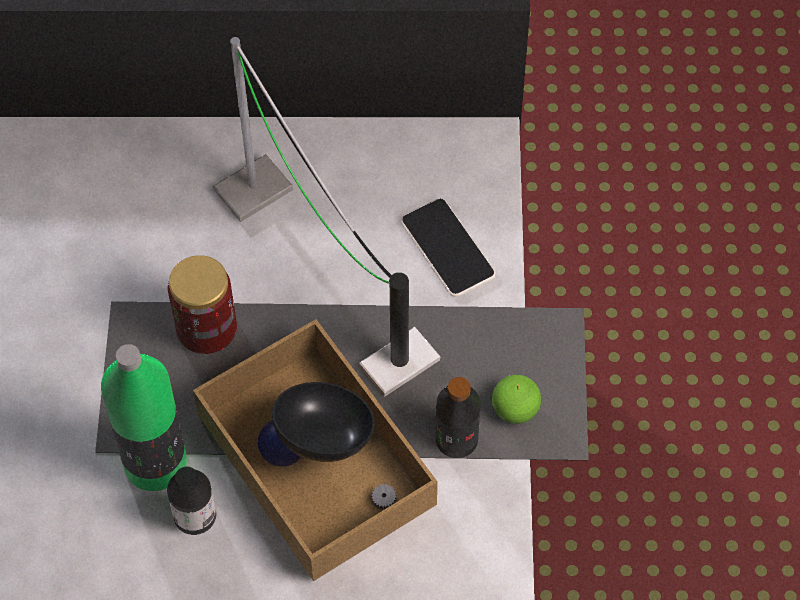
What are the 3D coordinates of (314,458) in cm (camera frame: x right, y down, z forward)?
(-11.3, 20.9, 265.4)

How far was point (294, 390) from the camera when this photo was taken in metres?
2.734

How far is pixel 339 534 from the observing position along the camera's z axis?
271.6cm

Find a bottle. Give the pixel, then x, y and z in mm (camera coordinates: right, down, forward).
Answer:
[143,418], at (-327, 151, 2564)

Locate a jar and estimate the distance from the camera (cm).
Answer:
(202,304), 274.0 cm

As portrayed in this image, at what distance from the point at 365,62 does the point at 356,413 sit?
611 mm

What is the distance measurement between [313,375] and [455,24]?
574 millimetres

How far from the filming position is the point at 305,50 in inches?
119.72

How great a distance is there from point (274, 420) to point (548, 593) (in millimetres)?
1037

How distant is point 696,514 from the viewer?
3624mm

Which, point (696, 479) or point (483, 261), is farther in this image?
point (696, 479)

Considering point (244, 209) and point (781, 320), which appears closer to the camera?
point (244, 209)

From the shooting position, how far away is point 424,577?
2689 millimetres

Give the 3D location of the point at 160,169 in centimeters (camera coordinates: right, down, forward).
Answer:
(-36.0, -19.6, 302.0)

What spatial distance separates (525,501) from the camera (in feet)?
9.004

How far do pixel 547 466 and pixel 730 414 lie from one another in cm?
35.9

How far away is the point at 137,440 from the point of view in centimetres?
261.6

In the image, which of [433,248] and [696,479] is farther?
[696,479]

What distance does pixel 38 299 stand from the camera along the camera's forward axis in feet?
9.540
